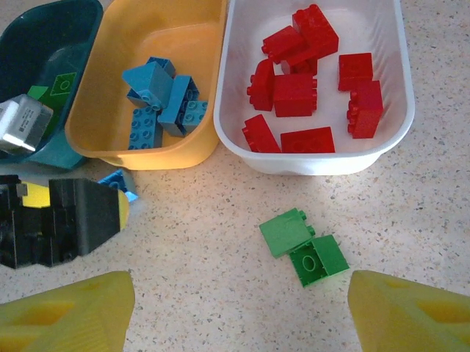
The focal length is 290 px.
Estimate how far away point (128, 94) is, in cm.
34.7
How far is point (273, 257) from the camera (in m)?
0.265
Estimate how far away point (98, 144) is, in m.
0.333
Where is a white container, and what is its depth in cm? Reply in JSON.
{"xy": [368, 26], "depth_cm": 32.8}
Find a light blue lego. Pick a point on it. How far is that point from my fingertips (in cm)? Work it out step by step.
Where the fingertips would meet: pixel (240, 285), depth ≈ 9.3 cm
Light blue lego: pixel (185, 92), depth ≈ 32.0 cm
Ahead = object depth - fingertip depth = 32.0 - 9.3 = 22.7 cm
Right of the fingertips ≈ -5.8 cm
Down from the fingertips ≈ -13.2 cm
Total distance = sqrt(ahead^2 + right^2 + down^2) = sqrt(22.7^2 + (-5.8)^2 + (-13.2)^2) = 26.9 cm
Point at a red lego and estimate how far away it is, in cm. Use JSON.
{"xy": [366, 104], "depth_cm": 24.8}
